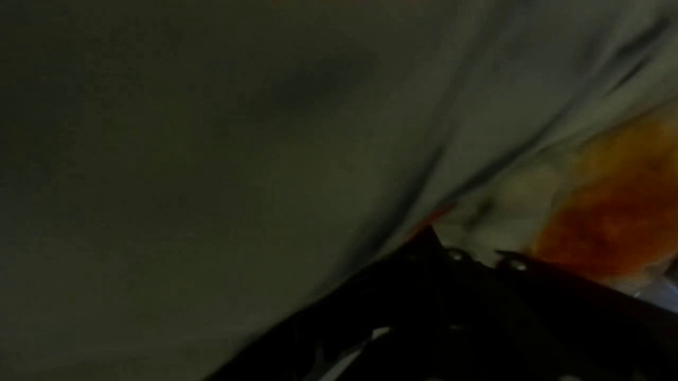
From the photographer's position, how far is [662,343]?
0.089 m

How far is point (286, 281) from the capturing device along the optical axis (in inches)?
6.18

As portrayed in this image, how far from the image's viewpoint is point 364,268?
0.124 m

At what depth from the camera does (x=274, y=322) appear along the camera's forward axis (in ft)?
0.315

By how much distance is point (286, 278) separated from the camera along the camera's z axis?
15.7cm

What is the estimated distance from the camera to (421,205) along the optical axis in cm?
16.5

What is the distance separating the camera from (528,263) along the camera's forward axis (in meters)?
0.119
